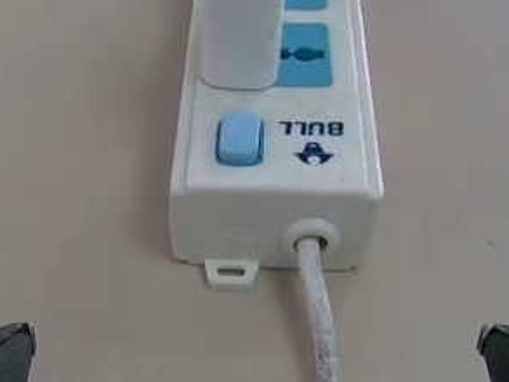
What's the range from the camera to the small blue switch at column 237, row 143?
0.18 meters
